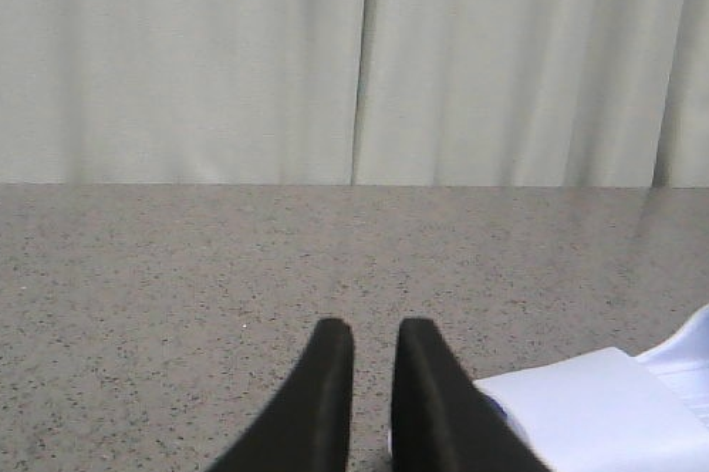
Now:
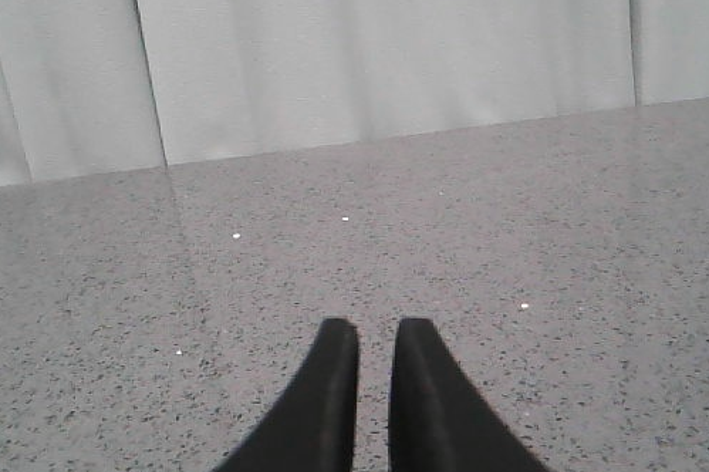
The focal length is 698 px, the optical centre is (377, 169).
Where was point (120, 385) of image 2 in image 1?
out of view
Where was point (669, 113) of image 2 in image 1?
[377, 197]
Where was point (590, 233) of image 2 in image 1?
[277, 331]
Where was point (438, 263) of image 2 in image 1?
[116, 357]
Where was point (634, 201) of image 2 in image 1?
[325, 295]
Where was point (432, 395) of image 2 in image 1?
on the gripper
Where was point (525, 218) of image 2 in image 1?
[220, 306]
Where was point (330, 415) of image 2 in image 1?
on the gripper
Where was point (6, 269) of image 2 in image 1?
out of view
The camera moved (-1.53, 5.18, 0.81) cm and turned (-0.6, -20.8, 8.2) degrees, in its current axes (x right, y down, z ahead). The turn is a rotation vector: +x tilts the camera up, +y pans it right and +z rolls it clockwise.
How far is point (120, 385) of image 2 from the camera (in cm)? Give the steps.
Same point in image 1: out of view, so can't triangulate
Depth ~ 31.1 cm
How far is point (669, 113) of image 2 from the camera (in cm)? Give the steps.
Same point in image 1: (377, 197)
Lens distortion: small
Corrected for the turn = (377, 197) rotated by (0.6, 20.8, -8.2) degrees = (645, 172)
Shift in y = 172 - 113 = 59 px
Pixels from centre = 172 - 169 = 3 px
Depth = (focal length * move down - pixels from centre * move ahead) / shift = (698 * 5.18 - 3 * 0.81) / 59 = (3615.64 - 2.43) / 59 = 3613.21 / 59 = 61.2 cm
